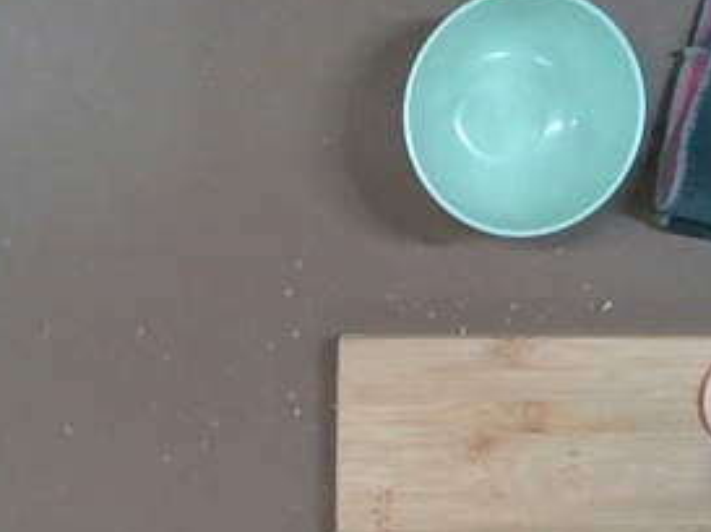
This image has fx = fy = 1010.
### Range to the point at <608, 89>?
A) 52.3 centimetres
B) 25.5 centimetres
A

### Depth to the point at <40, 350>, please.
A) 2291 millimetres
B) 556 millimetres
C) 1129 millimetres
B

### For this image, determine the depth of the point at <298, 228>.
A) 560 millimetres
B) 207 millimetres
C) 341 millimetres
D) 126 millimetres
A

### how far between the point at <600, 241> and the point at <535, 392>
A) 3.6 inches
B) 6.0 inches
A

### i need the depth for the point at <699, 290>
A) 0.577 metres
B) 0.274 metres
A

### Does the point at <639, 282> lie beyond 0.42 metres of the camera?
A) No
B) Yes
B

